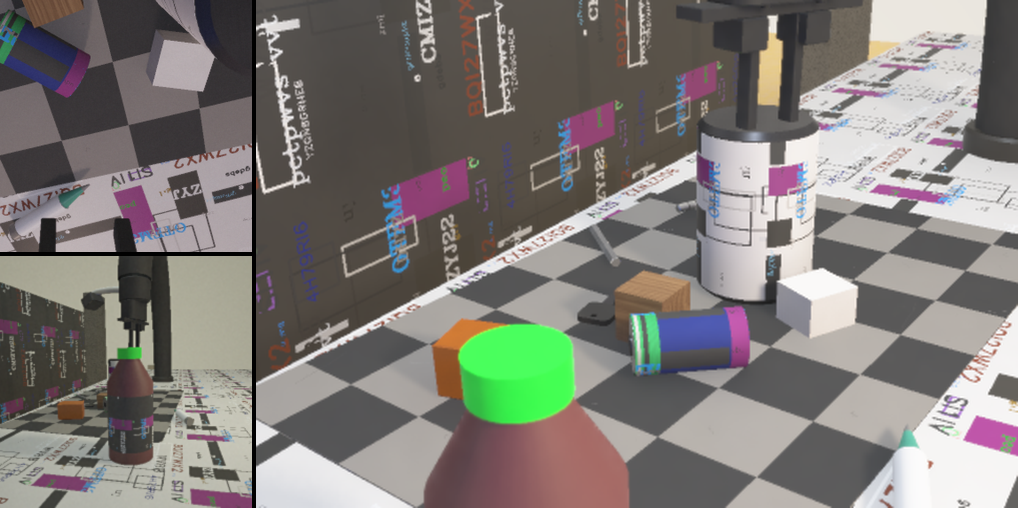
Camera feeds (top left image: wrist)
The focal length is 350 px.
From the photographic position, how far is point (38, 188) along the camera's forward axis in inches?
11.74

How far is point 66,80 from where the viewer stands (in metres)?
0.214

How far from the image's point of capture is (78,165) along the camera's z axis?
0.953 feet

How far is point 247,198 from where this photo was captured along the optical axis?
13.07 inches

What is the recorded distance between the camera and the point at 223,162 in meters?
0.308

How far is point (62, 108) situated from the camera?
26.1 cm

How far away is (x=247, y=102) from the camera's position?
0.279m

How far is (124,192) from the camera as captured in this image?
0.313 m
